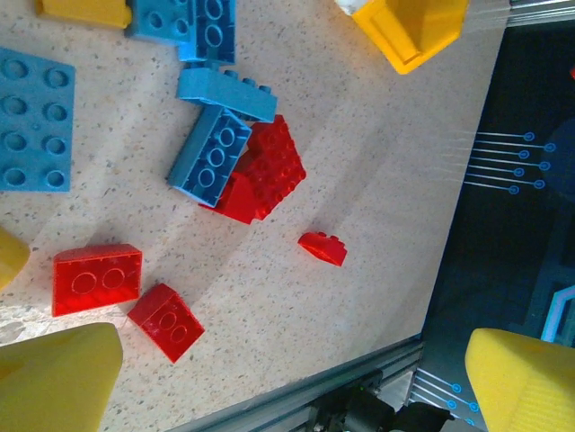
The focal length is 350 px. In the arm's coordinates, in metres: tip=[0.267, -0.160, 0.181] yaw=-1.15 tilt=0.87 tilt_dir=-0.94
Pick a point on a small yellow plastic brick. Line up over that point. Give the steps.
Small yellow plastic brick: at (119, 18)
Going straight down, the gripper lands at: (70, 214)
Gap right in the image ≈ 0.036 m
Gap up in the image ≈ 0.104 m
Image right, in the arm's axes = (cos(yaw), sin(yaw)) = (cos(-1.15), sin(-1.15)) = (0.408, -0.913)
Image up, in the arm's axes = (-sin(yaw), cos(yaw)) = (0.913, 0.408)
Move = gap right × image right + gap up × image up = 0.036 × (0.408, -0.913) + 0.104 × (0.913, 0.408) = (0.110, 0.010) m
Goal = tip + move = (0.267, -0.160) + (0.110, 0.010) = (0.377, -0.150) m
Length of the move = √(0.110² + 0.010²) = 0.110 m
Already lined up (within 0.02 m)? 0.110 ≥ 0.02, so no
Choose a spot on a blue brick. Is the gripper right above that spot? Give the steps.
Blue brick: at (37, 85)
Going straight down, the gripper lands at: (70, 214)
Gap right in the image ≈ -0.008 m
Gap up in the image ≈ 0.069 m
Image right, in the arm's axes = (cos(yaw), sin(yaw)) = (cos(-1.15), sin(-1.15)) = (0.408, -0.913)
Image up, in the arm's axes = (-sin(yaw), cos(yaw)) = (0.913, 0.408)
Move = gap right × image right + gap up × image up = -0.008 × (0.408, -0.913) + 0.069 × (0.913, 0.408) = (0.060, 0.035) m
Goal = tip + move = (0.267, -0.160) + (0.060, 0.035) = (0.327, -0.125) m
Length of the move = √(0.060² + 0.035²) = 0.069 m
Lined up (within 0.02 m)? 0.069 ≥ 0.02, so no
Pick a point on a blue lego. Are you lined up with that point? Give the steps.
Blue lego: at (202, 85)
Going straight down, the gripper lands at: (70, 214)
Gap right in the image ≈ 0.077 m
Gap up in the image ≈ 0.072 m
Image right, in the arm's axes = (cos(yaw), sin(yaw)) = (cos(-1.15), sin(-1.15)) = (0.408, -0.913)
Image up, in the arm's axes = (-sin(yaw), cos(yaw)) = (0.913, 0.408)
Move = gap right × image right + gap up × image up = 0.077 × (0.408, -0.913) + 0.072 × (0.913, 0.408) = (0.097, -0.041) m
Goal = tip + move = (0.267, -0.160) + (0.097, -0.041) = (0.364, -0.201) m
Length of the move = √(0.097² + (-0.041)²) = 0.105 m
Lined up (within 0.02 m)? 0.105 ≥ 0.02, so no
